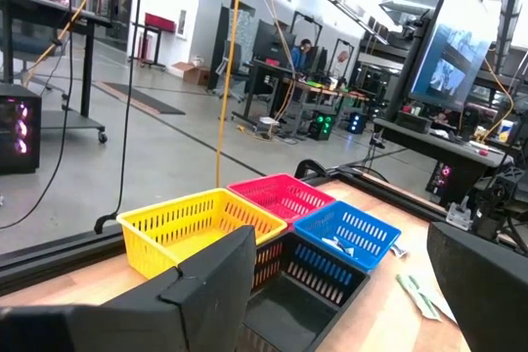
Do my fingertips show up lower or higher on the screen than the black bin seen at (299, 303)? higher
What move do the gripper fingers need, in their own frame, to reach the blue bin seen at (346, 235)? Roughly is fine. 46 mm to the right, 204 mm down, 354 mm forward
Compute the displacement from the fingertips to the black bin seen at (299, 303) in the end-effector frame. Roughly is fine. 23 mm to the left, 196 mm down, 188 mm forward
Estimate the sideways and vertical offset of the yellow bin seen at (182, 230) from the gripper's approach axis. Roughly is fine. 163 mm to the left, 128 mm down
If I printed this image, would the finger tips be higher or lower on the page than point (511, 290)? higher
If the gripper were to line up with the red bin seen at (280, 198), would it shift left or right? left
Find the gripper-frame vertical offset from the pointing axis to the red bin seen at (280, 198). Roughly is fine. 165 mm down
